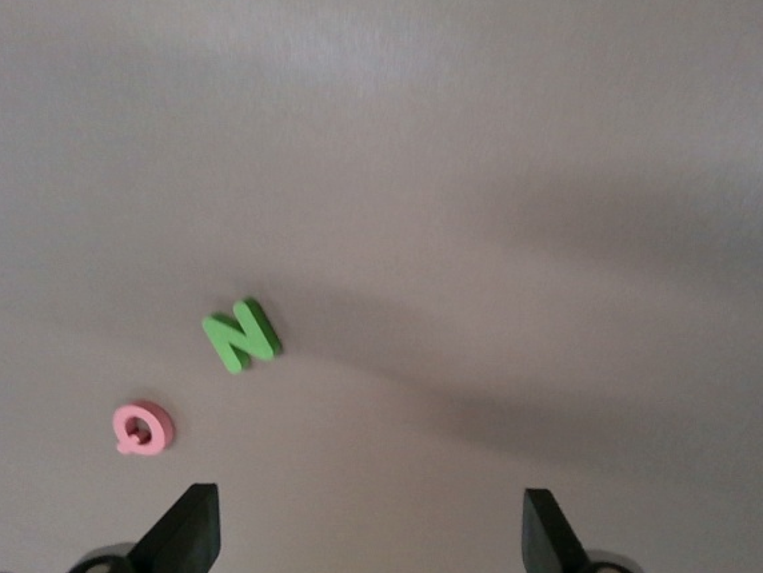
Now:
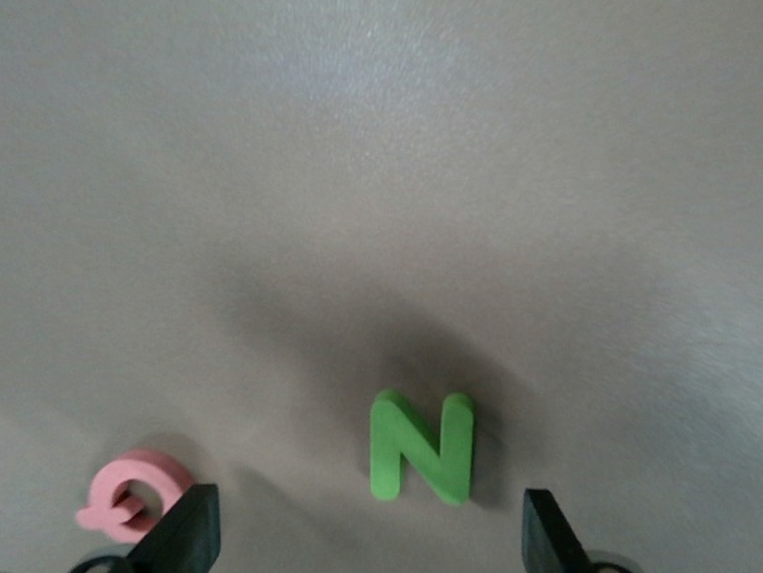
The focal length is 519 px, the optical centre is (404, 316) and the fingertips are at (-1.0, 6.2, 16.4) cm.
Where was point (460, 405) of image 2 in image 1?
[239, 302]
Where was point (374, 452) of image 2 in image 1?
[216, 348]
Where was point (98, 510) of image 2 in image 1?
[123, 440]
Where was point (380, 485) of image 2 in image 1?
[230, 365]
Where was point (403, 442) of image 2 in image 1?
[226, 336]
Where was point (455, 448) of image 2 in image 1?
[251, 327]
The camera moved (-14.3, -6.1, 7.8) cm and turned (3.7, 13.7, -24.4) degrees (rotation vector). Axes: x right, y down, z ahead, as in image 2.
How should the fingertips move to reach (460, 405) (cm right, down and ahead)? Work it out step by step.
In image 1: (239, 302)
Lens distortion: small
Corrected for the turn = (239, 302) rotated by (-3.7, -13.7, 24.4) degrees = (110, 233)
Shift in x = 110 - 460 = -350 px
Pixels from centre = 110 - 404 = -294 px
Depth = (focal length × move right - pixels from centre × move ahead) / shift = (519 × (-14.3) - (-294) × 7.8) / (-350) = (-7421.7 - (-2293.2)) / (-350) = -5128.5 / (-350) = 14.7 cm
Right of the camera = (x - centre x) × depth / focal length = (460 - 404) × 14.7 / 519 = 1.6 cm
Down from the camera = (y - centre y) × depth / focal length = (405 - 316) × 14.7 / 519 = 2.5 cm
Offset = (right, down, depth) - fingertips = (1.6, 2.5, 14.7) - (-1.0, 6.2, 16.4) = (2.6, -3.7, -1.7) cm
If I closed now, would that point be between the fingertips? no
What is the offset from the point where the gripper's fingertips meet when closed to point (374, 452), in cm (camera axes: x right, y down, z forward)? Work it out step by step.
In image 1: (216, 348)
Lens distortion: small
Corrected for the turn = (216, 348) rotated by (-3.7, -13.7, 24.4) degrees = (59, 268)
Shift in x = 59 - 374 = -315 px
Pixels from centre = 59 - 404 = -345 px
Depth = (focal length × move right - pixels from centre × move ahead) / shift = (519 × (-14.3) - (-345) × 7.8) / (-315) = (-7421.7 - (-2691)) / (-315) = -4730.7 / (-315) = 15.0 cm
Right of the camera = (x - centre x) × depth / focal length = (374 - 404) × 15.0 / 519 = -0.9 cm
Down from the camera = (y - centre y) × depth / focal length = (452 - 316) × 15.0 / 519 = 3.9 cm
Offset = (right, down, depth) - fingertips = (-0.9, 3.9, 15.0) - (-1.0, 6.2, 16.4) = (0.1, -2.3, -1.4) cm
If I closed now, would that point be between the fingertips? no
